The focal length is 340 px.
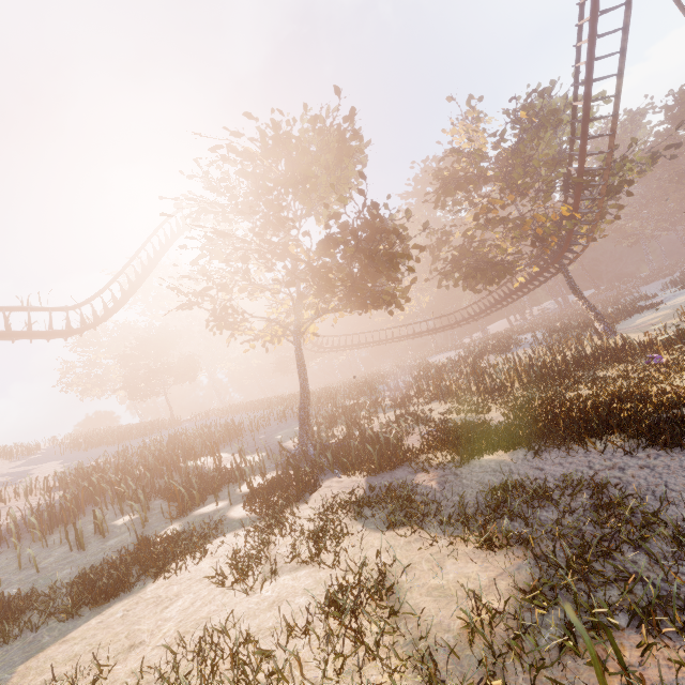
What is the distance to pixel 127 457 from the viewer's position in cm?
1898

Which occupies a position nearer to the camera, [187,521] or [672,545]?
[672,545]

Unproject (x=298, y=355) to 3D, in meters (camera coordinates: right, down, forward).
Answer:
(-2.05, 0.62, 15.84)

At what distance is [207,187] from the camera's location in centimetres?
1506

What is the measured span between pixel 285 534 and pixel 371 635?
165 inches

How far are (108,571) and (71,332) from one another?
16753 mm

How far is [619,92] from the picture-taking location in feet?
58.1

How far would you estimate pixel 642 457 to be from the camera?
23.1ft

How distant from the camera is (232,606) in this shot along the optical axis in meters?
6.11

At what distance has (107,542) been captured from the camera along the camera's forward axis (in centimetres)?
1060

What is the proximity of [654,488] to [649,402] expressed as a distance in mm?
5414

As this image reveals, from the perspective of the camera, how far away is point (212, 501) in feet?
39.5

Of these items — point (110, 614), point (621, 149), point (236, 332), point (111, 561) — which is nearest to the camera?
point (110, 614)

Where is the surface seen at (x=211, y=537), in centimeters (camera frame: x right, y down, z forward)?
(-354, 527, 923)

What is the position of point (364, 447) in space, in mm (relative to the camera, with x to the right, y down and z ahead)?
(863, 4148, 13477)

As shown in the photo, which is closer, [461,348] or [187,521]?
[187,521]

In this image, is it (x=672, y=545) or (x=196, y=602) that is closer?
(x=672, y=545)

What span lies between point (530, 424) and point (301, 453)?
8.81 meters

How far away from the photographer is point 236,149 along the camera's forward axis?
14.1 m

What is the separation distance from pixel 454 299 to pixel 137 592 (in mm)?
69478

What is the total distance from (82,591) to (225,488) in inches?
211

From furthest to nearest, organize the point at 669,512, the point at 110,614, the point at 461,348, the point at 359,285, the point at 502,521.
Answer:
the point at 461,348 > the point at 359,285 > the point at 110,614 > the point at 502,521 > the point at 669,512

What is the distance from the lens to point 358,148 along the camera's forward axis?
15539 millimetres
